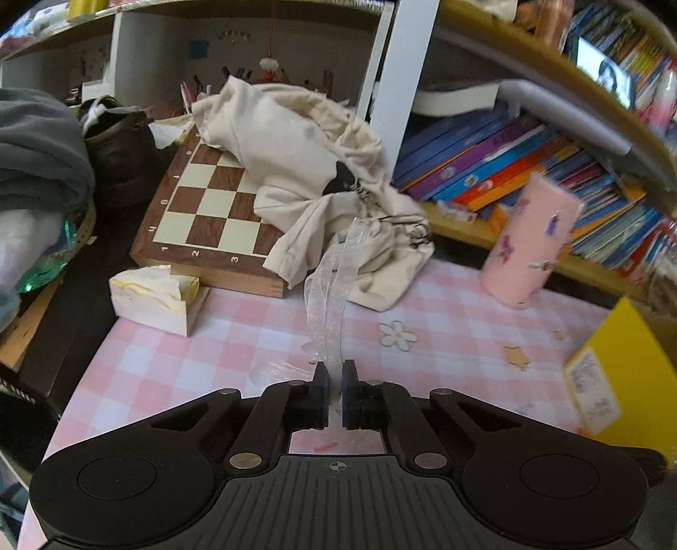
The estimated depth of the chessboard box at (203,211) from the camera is 26 cm.
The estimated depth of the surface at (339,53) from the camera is 48 cm.
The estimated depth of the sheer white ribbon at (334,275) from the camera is 13 cm.
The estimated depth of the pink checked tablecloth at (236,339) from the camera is 25 cm.
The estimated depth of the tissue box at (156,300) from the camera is 22 cm.
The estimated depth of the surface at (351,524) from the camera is 4 cm.
